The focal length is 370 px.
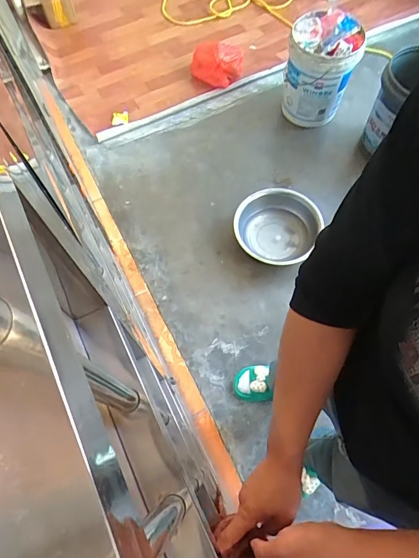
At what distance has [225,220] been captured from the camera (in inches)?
64.50

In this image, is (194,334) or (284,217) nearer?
(194,334)

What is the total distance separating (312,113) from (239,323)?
3.342 ft

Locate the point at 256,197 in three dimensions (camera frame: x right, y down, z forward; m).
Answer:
(0.193, -0.335, 1.545)

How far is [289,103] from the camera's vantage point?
67.83 inches

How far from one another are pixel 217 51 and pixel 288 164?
679 mm

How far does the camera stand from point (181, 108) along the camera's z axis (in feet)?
6.155

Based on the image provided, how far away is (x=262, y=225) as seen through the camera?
1.563m

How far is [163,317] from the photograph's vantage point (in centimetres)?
145.4

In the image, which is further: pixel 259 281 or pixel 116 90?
pixel 116 90

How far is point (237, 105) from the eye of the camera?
1.874 metres

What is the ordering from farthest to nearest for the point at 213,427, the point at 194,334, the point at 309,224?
the point at 309,224, the point at 194,334, the point at 213,427

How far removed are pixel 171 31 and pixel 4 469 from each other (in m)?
2.243

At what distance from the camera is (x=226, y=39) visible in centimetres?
192.2

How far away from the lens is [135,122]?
71.68 inches

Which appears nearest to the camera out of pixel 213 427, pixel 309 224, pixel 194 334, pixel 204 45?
pixel 213 427

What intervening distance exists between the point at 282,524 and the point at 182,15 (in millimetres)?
2242

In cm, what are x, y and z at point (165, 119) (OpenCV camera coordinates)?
(-21.7, -79.1, 186.9)

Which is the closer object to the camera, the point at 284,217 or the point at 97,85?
the point at 284,217

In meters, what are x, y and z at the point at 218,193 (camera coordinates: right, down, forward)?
(0.043, -0.387, 1.710)

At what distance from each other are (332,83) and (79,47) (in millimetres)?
1329

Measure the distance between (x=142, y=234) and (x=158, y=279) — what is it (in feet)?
0.746

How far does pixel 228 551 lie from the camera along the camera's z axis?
0.427 m
